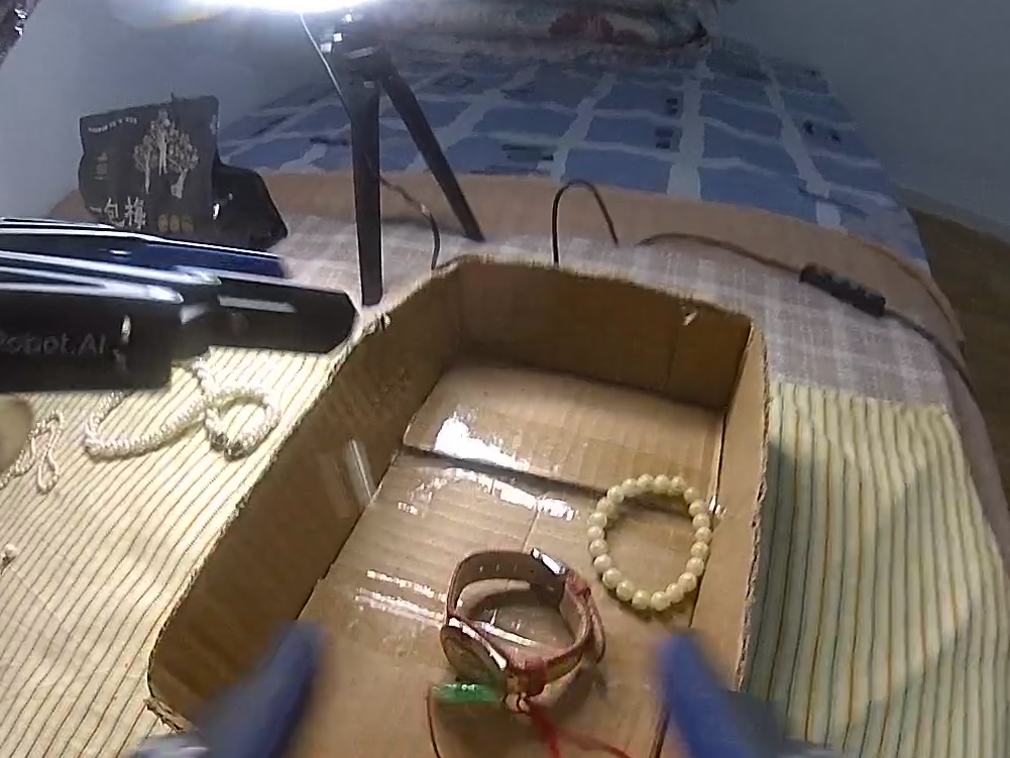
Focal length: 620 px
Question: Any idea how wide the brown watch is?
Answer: Approx. 2.4 inches.

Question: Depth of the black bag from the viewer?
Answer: Approx. 17.1 inches.

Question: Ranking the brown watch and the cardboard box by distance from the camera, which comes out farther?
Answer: The cardboard box.

